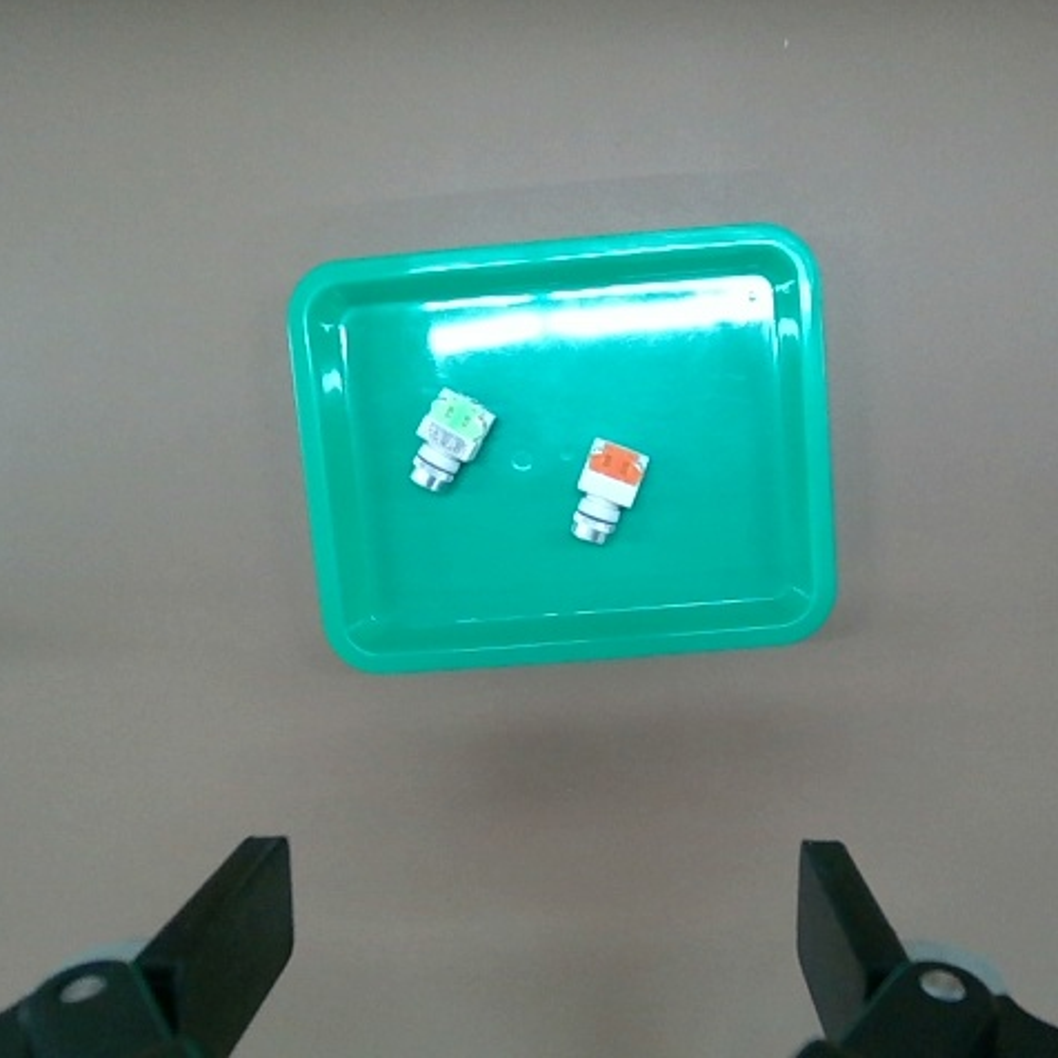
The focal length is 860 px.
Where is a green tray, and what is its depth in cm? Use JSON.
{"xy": [672, 345], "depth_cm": 56.3}
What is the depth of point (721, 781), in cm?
59.6
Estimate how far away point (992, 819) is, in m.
0.595
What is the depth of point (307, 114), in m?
0.551
